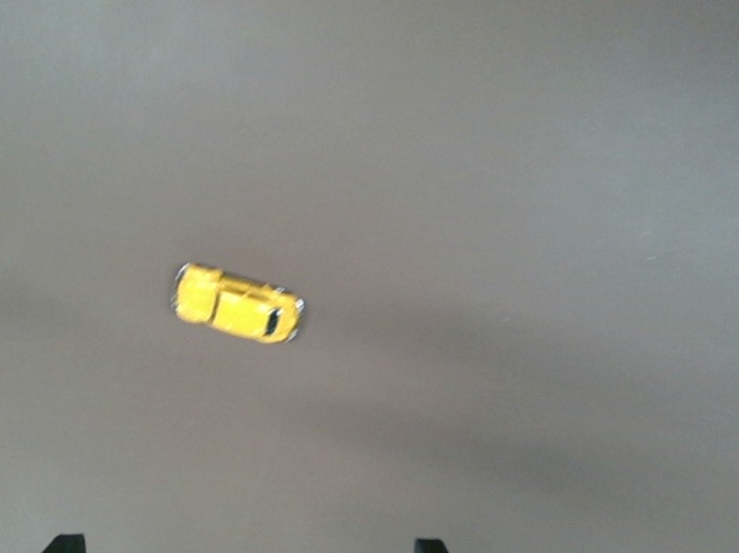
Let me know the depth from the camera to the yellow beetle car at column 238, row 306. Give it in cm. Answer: 46.4 cm.
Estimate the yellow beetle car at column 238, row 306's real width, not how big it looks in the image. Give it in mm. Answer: 50 mm.
